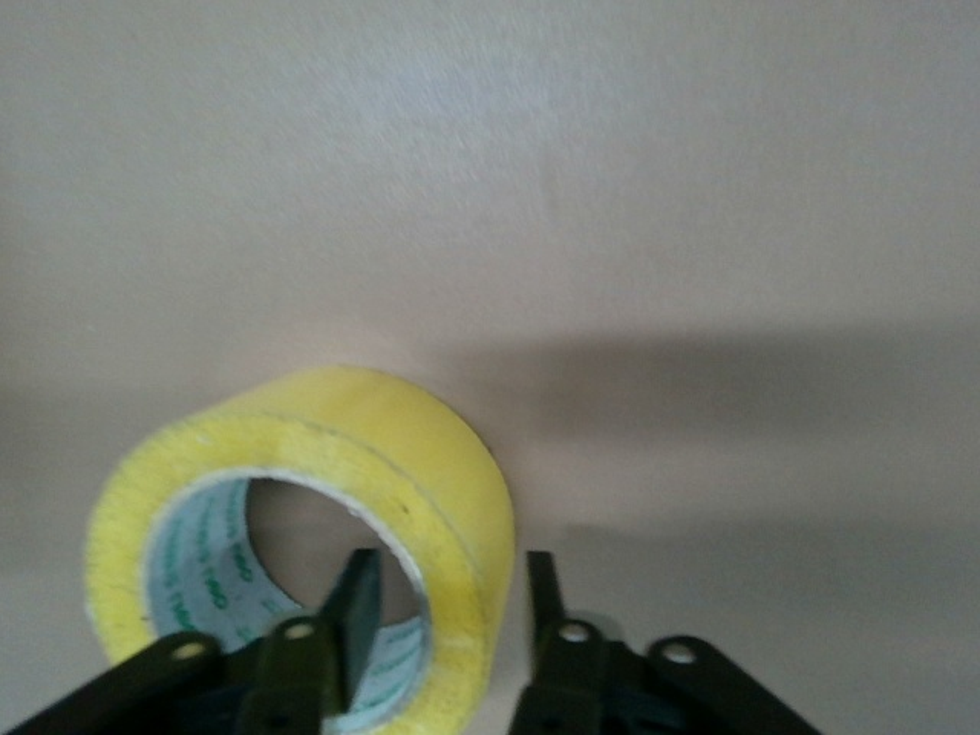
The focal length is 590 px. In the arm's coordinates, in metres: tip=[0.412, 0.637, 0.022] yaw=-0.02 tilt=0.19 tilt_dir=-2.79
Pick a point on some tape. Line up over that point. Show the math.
Tape: at (383, 421)
Where the gripper would land: (454, 585)
Error right in the image ≈ -0.016 m
Error up in the image ≈ 0.049 m
Image right, in the arm's axes = (cos(yaw), sin(yaw)) = (cos(-0.02), sin(-0.02)) = (1.000, -0.020)
Image up, in the arm's axes = (-sin(yaw), cos(yaw)) = (0.020, 1.000)
Move = error right * image right + error up * image up = -0.016 * (1.000, -0.020) + 0.049 * (0.020, 1.000) = (-0.015, 0.049) m
Target = tip + move = (0.412, 0.637) + (-0.015, 0.049) = (0.397, 0.686) m
Length of the move = sqrt((-0.015)^2 + 0.049^2) = 0.051 m
Already lined up (within 0.02 m)? 0.051 >= 0.02, so no
